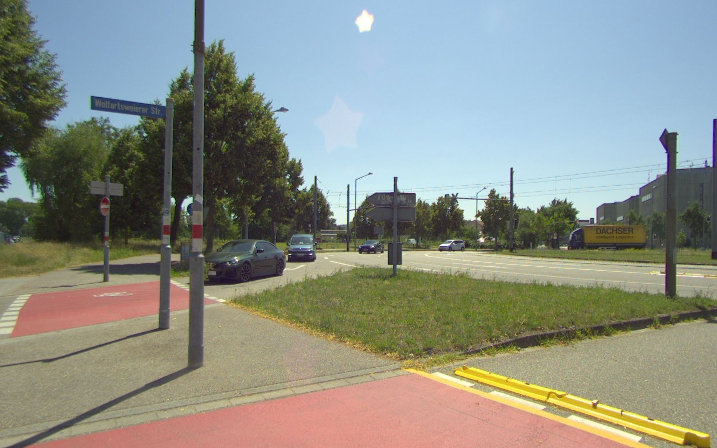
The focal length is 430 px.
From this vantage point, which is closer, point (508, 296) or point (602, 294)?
point (508, 296)

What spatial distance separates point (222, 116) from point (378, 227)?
198ft

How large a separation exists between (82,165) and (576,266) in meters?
35.5

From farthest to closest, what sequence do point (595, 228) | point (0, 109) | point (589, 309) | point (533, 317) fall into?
point (595, 228), point (0, 109), point (589, 309), point (533, 317)

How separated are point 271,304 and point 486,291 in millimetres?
4938

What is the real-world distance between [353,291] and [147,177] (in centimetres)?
1841

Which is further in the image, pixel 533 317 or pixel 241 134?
pixel 241 134

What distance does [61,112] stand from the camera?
17.1m

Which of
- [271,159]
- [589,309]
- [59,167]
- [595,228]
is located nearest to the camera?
[589,309]

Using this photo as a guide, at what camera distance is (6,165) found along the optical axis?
637 inches

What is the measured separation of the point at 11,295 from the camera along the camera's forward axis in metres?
9.92

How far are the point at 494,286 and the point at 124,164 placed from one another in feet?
101

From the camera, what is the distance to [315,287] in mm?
10531

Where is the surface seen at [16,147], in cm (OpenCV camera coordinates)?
(-1419, -306, 1737)

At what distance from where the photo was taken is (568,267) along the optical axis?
19.8 m

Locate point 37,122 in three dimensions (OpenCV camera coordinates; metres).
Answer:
(-13.24, -4.02, 17.35)

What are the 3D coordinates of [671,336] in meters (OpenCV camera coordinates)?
(4.72, 1.63, 6.76)

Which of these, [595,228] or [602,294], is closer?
[602,294]

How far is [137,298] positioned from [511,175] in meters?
44.0

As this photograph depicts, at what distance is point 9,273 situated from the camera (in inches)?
554

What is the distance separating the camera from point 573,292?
9.46 metres

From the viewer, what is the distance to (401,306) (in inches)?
310

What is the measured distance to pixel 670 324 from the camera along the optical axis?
7606mm
